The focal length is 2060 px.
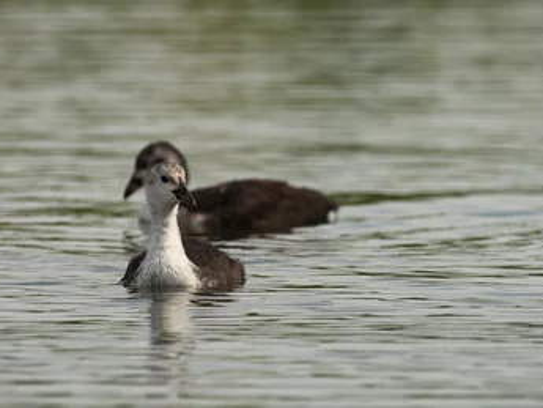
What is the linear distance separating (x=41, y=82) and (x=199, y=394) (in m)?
26.3

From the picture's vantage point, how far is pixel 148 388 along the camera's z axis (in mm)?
13711

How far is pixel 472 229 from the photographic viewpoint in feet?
74.2

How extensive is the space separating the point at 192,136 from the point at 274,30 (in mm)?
18145

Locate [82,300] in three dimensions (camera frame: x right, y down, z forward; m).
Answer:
(-1.63, 0.83, 17.75)

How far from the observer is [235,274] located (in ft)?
61.5

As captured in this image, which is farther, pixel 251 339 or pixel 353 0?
pixel 353 0

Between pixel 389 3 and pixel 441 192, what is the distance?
33376mm

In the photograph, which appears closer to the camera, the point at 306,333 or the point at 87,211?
the point at 306,333

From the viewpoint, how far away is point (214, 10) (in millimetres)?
54249

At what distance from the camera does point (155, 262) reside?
18.4m

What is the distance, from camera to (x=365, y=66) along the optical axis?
1635 inches

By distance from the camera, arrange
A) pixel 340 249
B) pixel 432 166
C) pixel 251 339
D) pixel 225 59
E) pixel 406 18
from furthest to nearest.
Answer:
pixel 406 18 → pixel 225 59 → pixel 432 166 → pixel 340 249 → pixel 251 339

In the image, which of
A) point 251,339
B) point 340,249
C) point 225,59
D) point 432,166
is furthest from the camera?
point 225,59

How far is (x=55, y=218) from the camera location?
23.6m

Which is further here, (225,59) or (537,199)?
(225,59)

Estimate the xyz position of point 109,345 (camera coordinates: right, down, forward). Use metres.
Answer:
(-1.21, 1.06, 15.37)

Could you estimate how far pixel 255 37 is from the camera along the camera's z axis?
159ft

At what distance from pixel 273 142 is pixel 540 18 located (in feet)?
79.4

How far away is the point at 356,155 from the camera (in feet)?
97.4

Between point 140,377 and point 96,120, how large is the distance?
65.1ft

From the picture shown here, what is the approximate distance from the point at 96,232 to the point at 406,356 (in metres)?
8.71

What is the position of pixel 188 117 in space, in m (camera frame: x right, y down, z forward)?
(-1.38, -1.43, 34.00)
